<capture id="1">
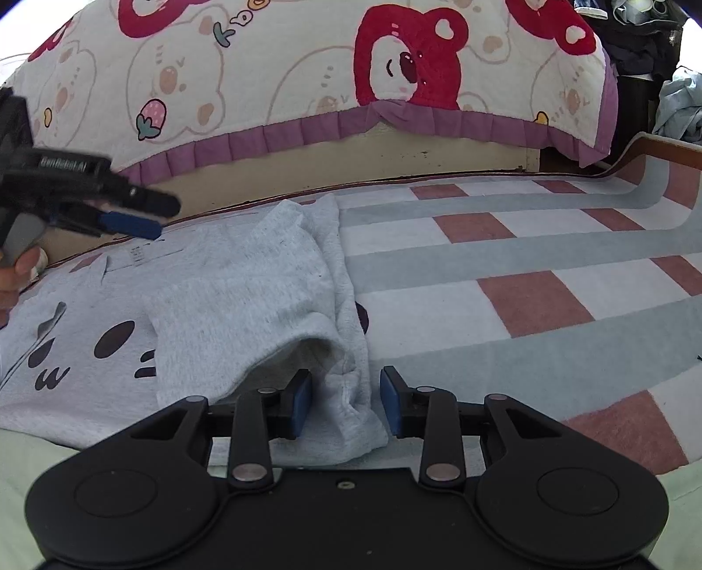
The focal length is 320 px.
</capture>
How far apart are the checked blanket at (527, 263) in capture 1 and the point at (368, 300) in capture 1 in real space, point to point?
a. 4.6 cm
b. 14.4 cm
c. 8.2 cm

b.

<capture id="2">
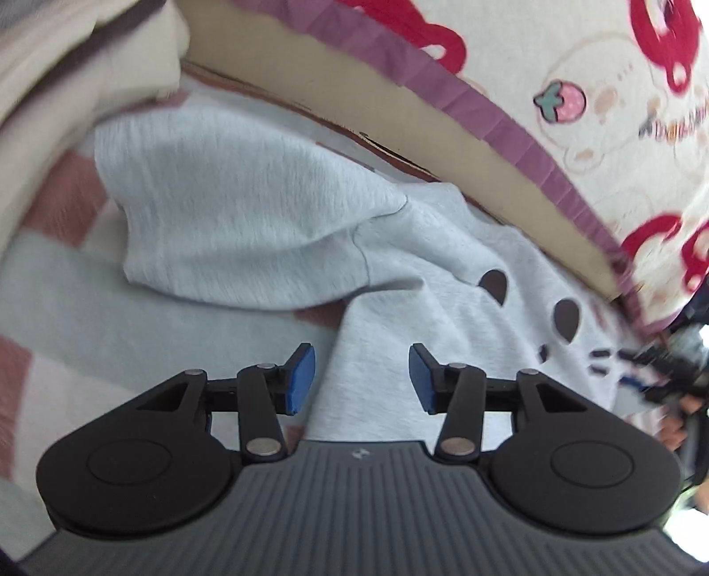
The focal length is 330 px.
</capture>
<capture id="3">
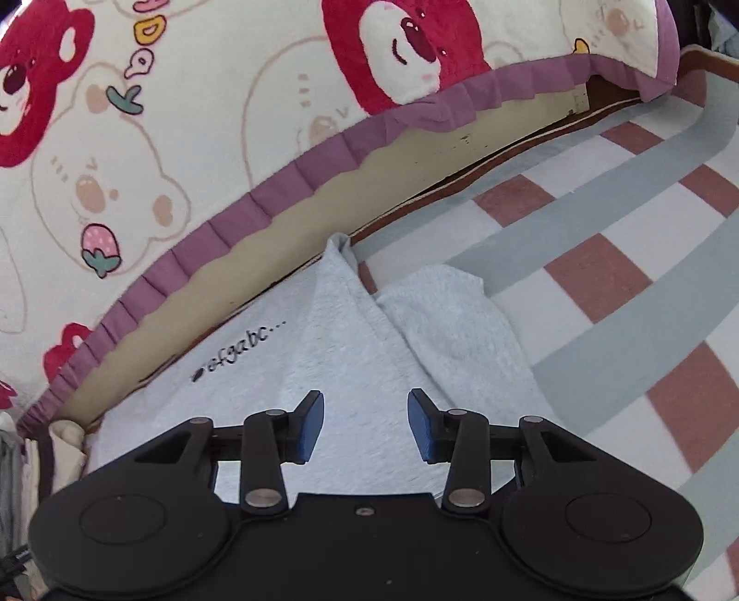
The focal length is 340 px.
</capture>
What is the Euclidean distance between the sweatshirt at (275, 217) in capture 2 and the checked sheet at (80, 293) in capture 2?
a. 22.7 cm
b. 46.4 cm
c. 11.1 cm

c.

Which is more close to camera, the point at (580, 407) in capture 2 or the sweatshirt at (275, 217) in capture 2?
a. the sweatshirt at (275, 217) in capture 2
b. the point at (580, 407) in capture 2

b.

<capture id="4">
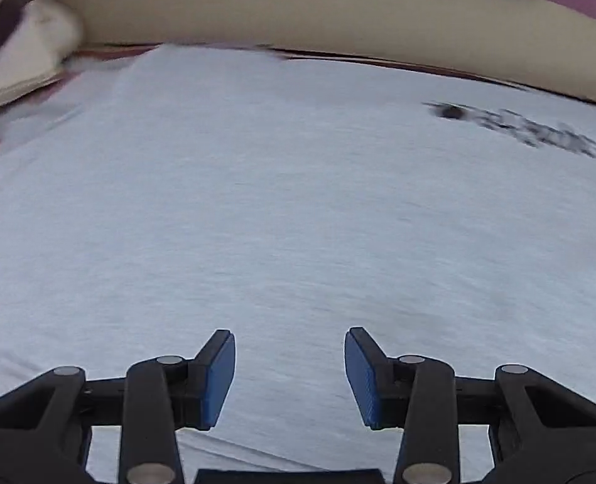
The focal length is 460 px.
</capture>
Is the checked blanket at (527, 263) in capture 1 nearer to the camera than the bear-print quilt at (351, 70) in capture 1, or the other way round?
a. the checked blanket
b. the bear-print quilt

a.

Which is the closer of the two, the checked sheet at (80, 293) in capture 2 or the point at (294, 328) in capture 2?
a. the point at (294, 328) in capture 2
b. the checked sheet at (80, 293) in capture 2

b.

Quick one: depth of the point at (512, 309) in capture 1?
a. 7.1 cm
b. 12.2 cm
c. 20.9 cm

c.

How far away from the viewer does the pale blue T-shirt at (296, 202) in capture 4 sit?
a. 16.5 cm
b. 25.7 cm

b.

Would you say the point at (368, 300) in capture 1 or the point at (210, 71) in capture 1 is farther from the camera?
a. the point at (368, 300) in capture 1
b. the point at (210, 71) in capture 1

b.

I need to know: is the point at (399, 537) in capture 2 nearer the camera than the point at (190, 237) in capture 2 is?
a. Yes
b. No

a.

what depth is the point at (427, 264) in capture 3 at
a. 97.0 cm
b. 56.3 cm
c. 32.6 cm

c.

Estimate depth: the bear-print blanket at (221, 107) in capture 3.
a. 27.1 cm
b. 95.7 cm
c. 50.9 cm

a.

